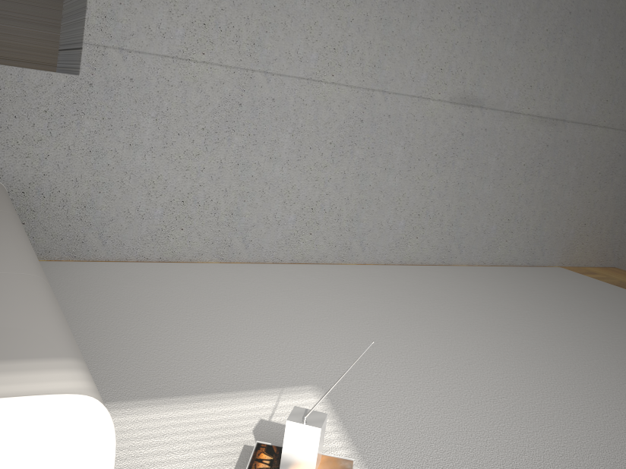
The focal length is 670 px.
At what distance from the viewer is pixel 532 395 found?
108 inches

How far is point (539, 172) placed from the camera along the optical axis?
17.3 feet

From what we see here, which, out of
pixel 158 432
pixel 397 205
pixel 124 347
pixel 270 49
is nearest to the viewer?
pixel 158 432

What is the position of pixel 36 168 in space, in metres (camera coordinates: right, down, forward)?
(-1.46, -0.35, 3.50)

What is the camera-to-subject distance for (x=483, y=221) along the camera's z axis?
16.8 ft

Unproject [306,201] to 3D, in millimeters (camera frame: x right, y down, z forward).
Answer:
(-42, -215, 4338)

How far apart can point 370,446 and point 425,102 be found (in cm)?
298

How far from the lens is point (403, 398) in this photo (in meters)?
2.54

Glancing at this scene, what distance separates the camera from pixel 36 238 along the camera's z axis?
3.59 m

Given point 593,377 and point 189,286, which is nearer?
point 593,377

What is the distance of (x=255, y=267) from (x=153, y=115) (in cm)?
111

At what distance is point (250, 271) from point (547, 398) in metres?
1.88

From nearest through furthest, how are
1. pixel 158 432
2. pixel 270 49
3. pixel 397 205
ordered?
pixel 158 432
pixel 270 49
pixel 397 205

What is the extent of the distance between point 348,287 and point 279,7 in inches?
67.8

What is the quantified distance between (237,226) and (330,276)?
0.65 metres

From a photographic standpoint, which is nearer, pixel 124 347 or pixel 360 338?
pixel 124 347

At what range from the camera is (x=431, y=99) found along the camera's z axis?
4633 mm

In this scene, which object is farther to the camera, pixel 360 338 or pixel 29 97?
pixel 29 97

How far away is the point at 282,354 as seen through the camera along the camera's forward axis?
2.80 metres

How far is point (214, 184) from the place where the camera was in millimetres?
4004

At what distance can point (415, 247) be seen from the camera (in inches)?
191

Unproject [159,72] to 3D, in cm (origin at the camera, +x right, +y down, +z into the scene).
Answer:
(-86, -91, 369)

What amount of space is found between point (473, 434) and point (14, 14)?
655 centimetres
